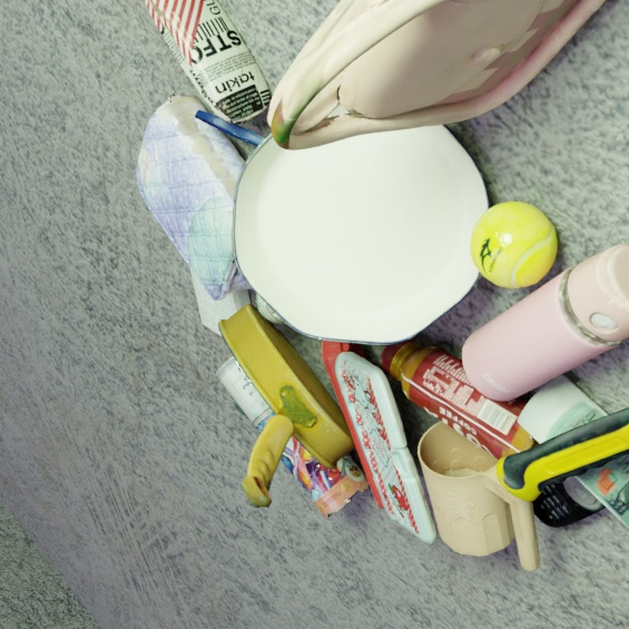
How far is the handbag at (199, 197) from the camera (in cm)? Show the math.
Edges: (143, 133), (248, 289)
True size parallel to the image plane ~ 19.6 cm
Size in the image = sqrt((248 - 143)**2 + (289 - 133)**2) = 188 px
Focal length ~ 1020 px
Depth = focal length * true size / size in the image = 1020 * 19.6 / 188 = 106.3 cm
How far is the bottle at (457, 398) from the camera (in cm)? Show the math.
Edges: (384, 347), (533, 444)
True size parallel to the image plane ~ 16.0 cm
Size in the image = sqrt((533 - 384)**2 + (444 - 347)**2) = 178 px
Depth = focal length * true size / size in the image = 1020 * 16.0 / 178 = 91.7 cm
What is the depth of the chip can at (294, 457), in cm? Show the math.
Edges: (231, 358), (349, 503)
True size parallel to the image plane ~ 22.0 cm
Size in the image = sqrt((349 - 231)**2 + (503 - 358)**2) = 187 px
Depth = focal length * true size / size in the image = 1020 * 22.0 / 187 = 120.0 cm
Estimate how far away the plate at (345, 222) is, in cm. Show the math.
Edges: (234, 207), (489, 207)
True size parallel to the image plane ~ 20.5 cm
Size in the image = 489 - 234 = 255 px
Depth = focal length * true size / size in the image = 1020 * 20.5 / 255 = 82.0 cm
